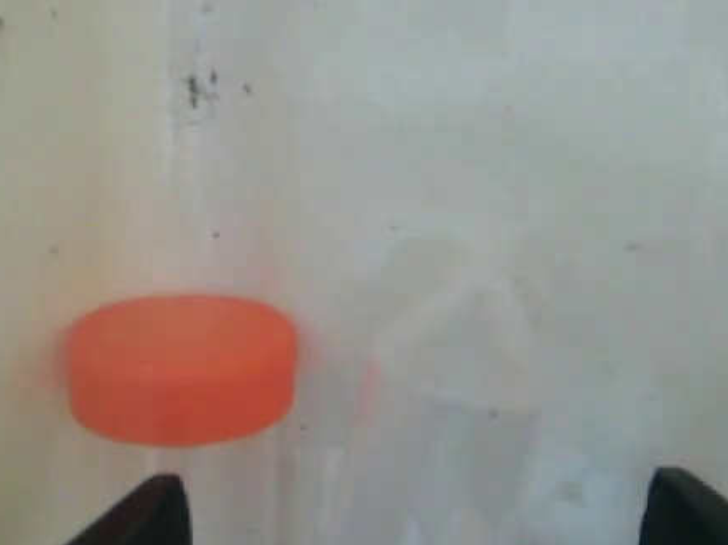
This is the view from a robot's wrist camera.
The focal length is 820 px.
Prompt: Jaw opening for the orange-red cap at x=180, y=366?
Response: 3.5 cm

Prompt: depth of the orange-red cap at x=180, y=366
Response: 12.0 cm

